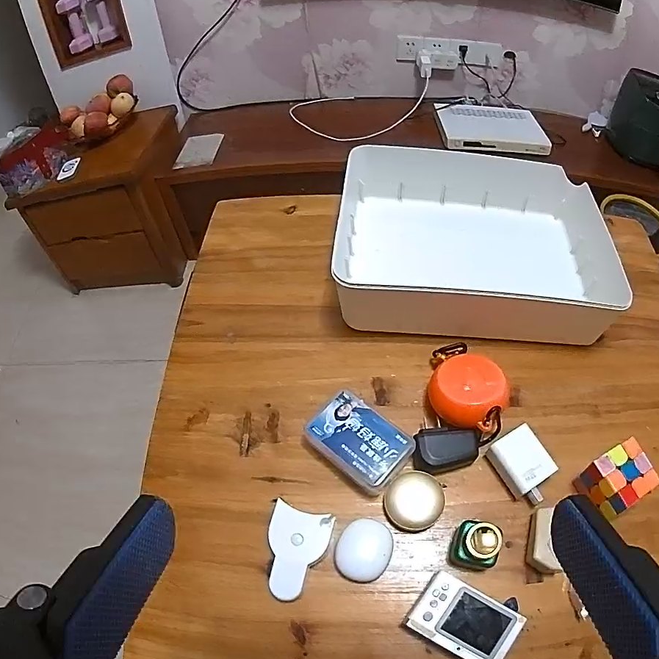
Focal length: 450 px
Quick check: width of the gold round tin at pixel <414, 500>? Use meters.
about 0.054 m
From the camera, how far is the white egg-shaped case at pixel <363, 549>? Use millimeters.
about 350 mm
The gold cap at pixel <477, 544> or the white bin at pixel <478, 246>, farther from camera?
the white bin
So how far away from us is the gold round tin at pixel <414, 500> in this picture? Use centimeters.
about 37.5 cm
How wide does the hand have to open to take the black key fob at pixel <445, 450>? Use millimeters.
about 40 mm
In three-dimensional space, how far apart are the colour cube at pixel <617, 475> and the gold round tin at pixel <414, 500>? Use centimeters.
about 18.1 cm
